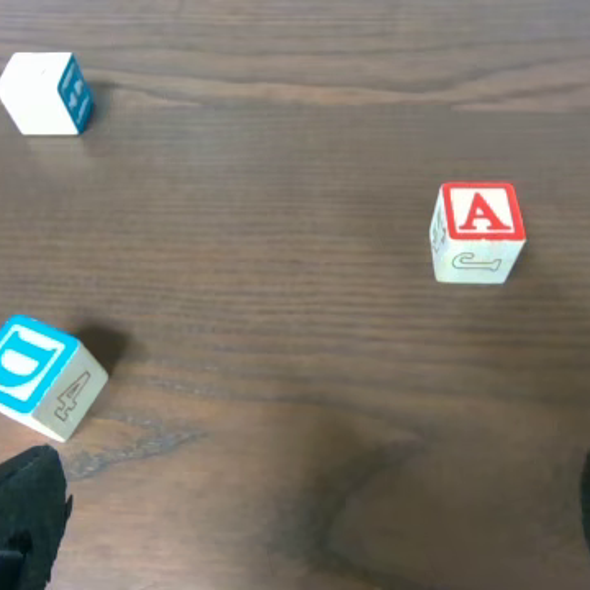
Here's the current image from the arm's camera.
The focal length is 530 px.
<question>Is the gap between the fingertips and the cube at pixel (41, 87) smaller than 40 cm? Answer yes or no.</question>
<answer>yes</answer>
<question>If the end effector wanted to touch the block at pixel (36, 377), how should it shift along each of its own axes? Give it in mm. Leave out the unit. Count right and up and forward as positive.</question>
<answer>-92, -26, 74</answer>
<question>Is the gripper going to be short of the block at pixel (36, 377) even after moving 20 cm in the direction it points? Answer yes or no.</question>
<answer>no</answer>
